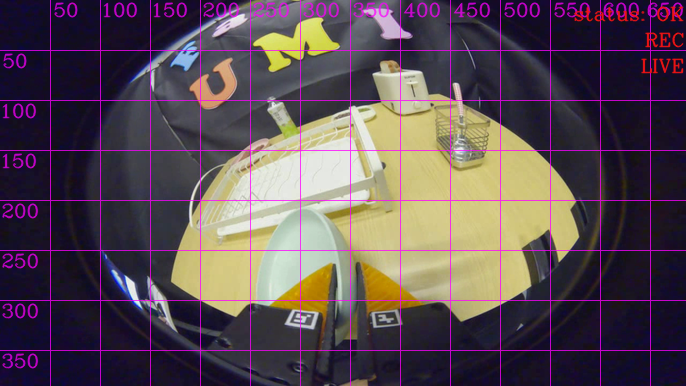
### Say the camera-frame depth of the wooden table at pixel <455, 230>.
0.186 m

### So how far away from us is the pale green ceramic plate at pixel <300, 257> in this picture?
0.214 m

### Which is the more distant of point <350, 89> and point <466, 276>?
Point <350, 89>

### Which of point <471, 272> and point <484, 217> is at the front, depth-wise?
Point <471, 272>

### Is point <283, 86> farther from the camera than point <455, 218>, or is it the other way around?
Point <283, 86>

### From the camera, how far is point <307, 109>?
0.697 m

